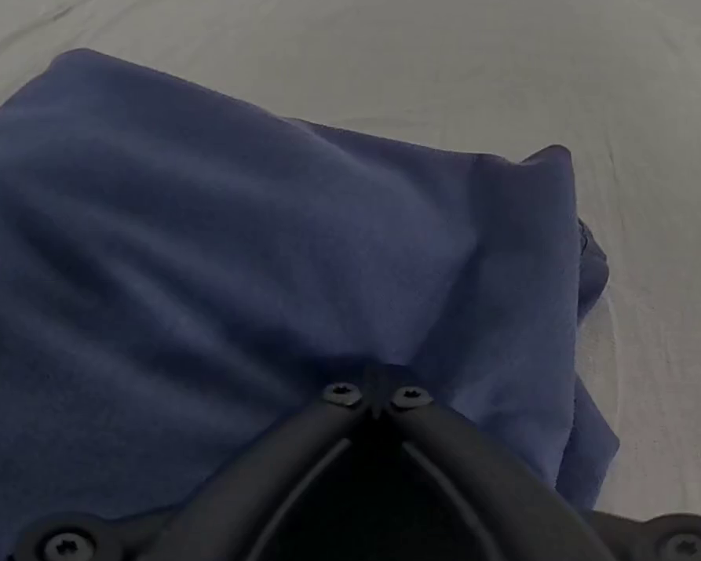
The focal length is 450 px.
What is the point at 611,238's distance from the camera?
0.16 m

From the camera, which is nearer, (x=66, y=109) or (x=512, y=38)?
(x=66, y=109)

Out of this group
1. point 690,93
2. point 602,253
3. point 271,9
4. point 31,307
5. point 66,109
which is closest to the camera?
point 31,307

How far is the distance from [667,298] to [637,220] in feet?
0.13

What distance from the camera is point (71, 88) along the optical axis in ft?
0.42

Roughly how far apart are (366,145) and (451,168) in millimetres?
28

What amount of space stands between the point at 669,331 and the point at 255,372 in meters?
0.14

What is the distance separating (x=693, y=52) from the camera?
23.8 cm

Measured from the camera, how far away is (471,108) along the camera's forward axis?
0.20 meters

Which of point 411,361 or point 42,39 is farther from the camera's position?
point 42,39

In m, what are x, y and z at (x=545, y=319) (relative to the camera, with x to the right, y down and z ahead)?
(0.049, 0.012, 0.107)

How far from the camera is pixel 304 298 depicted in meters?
0.12

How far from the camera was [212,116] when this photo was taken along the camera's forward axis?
12.4cm

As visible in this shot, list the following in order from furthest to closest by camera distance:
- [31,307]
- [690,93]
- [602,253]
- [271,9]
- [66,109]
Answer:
[271,9], [690,93], [602,253], [66,109], [31,307]

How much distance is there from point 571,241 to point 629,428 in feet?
0.20

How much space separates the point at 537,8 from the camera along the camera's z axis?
0.28 meters

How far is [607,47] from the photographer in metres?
0.24

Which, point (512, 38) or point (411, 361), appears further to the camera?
point (512, 38)

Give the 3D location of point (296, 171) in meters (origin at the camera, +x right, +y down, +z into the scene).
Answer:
(-0.015, -0.030, 0.121)

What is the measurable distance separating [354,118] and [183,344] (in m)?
0.14

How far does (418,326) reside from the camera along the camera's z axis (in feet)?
0.39

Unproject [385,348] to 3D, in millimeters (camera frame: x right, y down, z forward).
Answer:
(9, 18, 116)

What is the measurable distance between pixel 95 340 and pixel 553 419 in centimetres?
11.5
